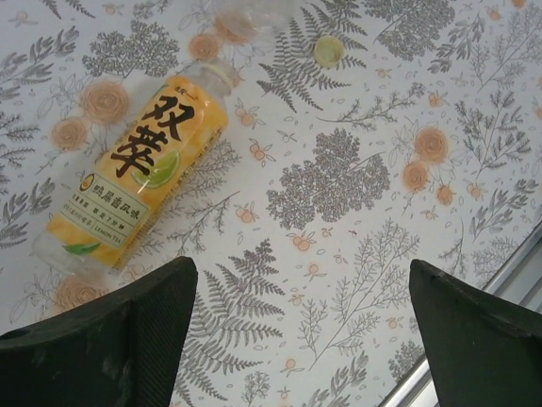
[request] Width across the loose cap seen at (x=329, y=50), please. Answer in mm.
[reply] I'd estimate 32 mm.
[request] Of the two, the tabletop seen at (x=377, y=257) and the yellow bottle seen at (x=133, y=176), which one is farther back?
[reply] The tabletop is further away.
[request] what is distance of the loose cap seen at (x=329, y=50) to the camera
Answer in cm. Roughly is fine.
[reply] 38 cm, roughly.
